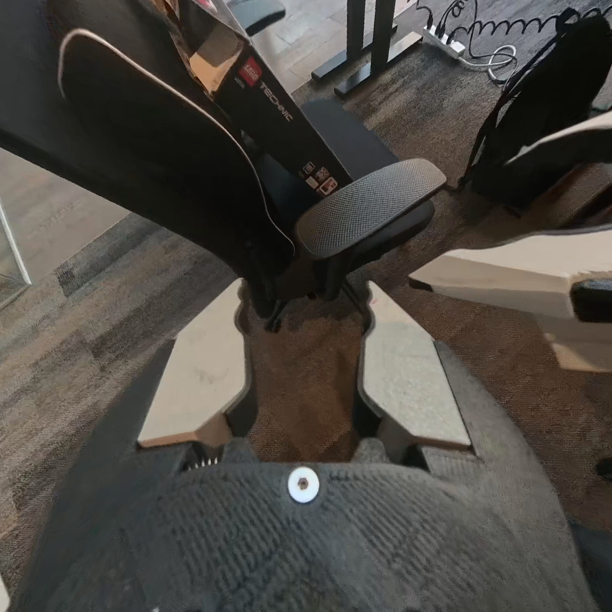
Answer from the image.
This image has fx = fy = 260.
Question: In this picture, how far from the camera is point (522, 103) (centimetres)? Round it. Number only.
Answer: 82

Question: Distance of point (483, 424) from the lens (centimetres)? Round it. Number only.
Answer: 6

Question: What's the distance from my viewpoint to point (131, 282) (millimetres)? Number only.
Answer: 1212

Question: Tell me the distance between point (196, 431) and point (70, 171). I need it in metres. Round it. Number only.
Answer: 0.27

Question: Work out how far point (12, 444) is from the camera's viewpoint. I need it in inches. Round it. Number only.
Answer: 42

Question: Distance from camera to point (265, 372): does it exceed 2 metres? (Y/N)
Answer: N

